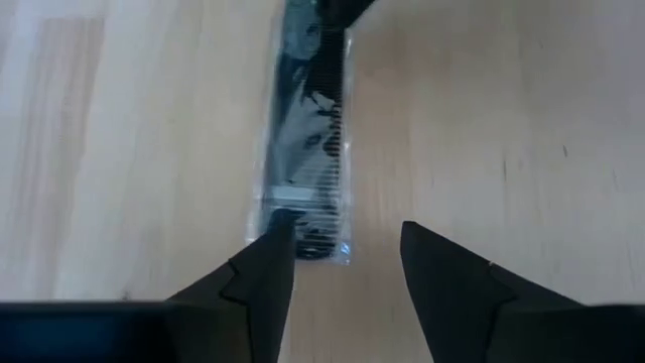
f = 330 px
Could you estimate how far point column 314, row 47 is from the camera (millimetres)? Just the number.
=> 142
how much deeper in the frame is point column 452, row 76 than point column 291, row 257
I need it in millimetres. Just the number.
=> 43
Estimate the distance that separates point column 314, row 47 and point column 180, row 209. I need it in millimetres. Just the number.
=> 89
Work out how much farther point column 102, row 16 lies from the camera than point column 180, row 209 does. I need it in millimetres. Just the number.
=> 24
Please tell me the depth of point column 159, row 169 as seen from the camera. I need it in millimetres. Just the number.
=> 137
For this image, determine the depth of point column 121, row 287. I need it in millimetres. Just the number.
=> 127
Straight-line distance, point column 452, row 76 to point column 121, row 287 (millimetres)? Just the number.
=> 159
